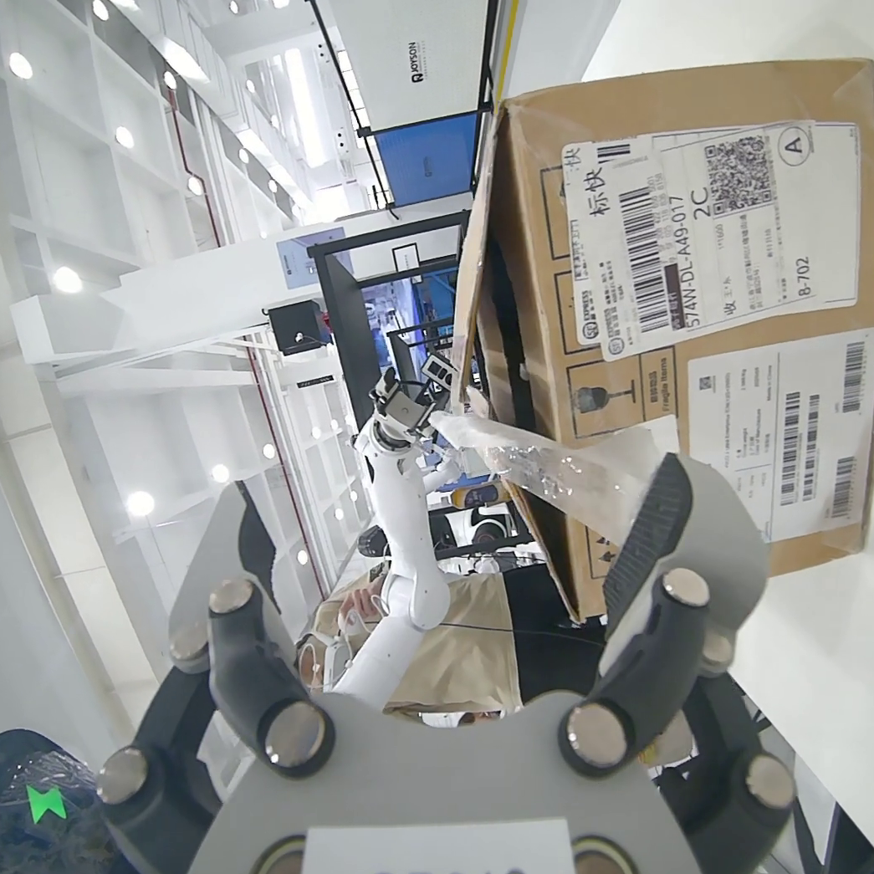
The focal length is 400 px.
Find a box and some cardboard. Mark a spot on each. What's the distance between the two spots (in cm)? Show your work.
Box: at (698, 274), depth ≈ 16.5 cm
Cardboard: at (520, 210), depth ≈ 15.7 cm
Offset in the image plane ≈ 8.0 cm
Depth offset = 16.5 − 15.7 = 0.8 cm
Straight-line distance = √(offset in the image plane² + depth offset²) = √(8.0² + 0.8²) = 8.0 cm
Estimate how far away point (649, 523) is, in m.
0.091
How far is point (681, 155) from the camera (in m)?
0.151
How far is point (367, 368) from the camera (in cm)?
103.1
